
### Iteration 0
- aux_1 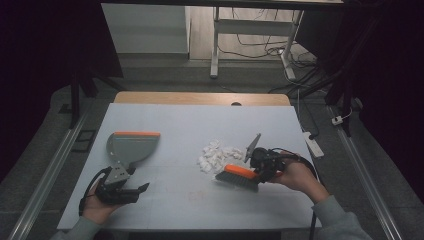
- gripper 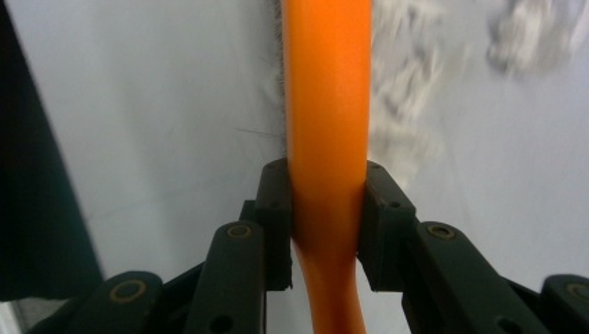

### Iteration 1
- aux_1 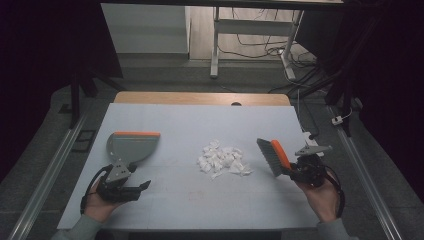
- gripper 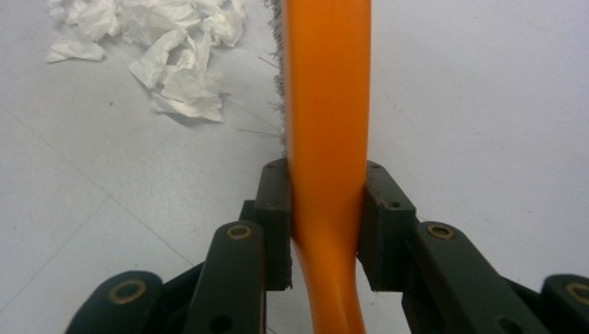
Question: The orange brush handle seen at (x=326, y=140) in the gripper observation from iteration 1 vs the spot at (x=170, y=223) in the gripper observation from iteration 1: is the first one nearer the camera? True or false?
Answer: True.

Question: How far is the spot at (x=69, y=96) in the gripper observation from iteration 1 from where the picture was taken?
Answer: About 8.1 inches.

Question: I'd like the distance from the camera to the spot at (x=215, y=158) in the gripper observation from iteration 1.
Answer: About 7.3 inches.

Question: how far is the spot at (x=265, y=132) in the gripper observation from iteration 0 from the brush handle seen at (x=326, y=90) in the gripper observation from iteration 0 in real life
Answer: About 3.2 inches.

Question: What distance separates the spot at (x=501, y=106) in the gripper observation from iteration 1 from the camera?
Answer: About 7.6 inches.

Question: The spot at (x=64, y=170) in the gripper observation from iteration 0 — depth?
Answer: About 6.5 inches.

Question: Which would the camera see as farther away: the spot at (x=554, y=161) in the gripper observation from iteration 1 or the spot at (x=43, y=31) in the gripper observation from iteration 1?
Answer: The spot at (x=43, y=31) in the gripper observation from iteration 1.

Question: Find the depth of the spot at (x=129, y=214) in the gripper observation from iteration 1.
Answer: About 6.8 inches.

